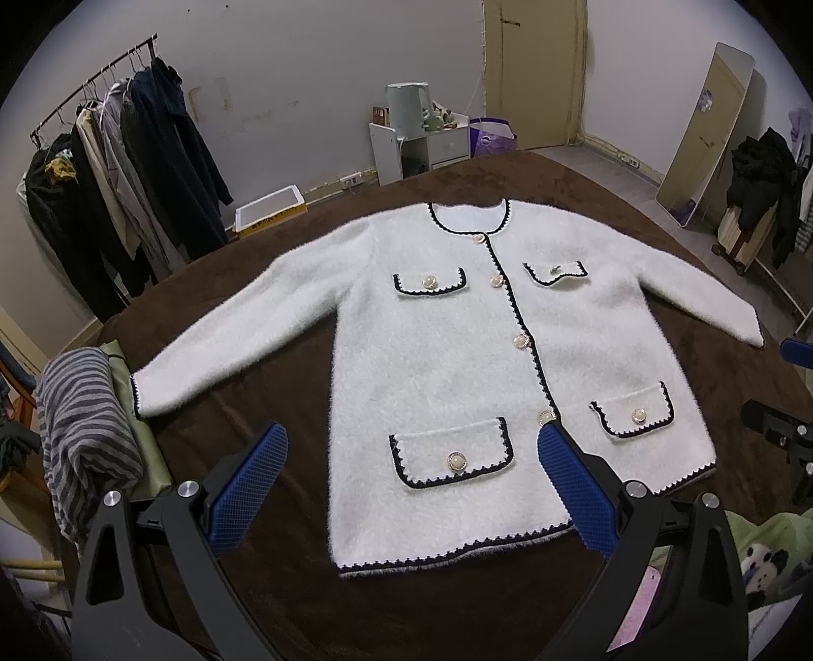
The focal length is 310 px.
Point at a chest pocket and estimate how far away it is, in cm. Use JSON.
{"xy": [444, 280], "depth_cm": 45.8}
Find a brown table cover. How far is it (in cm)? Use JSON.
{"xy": [537, 583], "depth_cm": 22.0}
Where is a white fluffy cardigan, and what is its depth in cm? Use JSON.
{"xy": [467, 336], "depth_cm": 39.9}
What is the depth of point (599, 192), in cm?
60.7
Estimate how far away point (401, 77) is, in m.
1.162
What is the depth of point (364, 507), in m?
0.285
